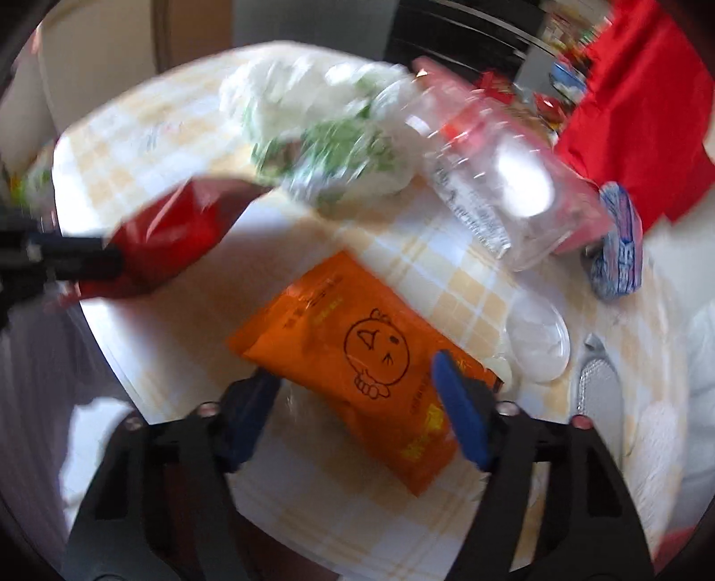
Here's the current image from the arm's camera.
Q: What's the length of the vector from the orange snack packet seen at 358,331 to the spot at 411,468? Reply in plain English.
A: It comes to 68 mm.
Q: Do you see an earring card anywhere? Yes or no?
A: no
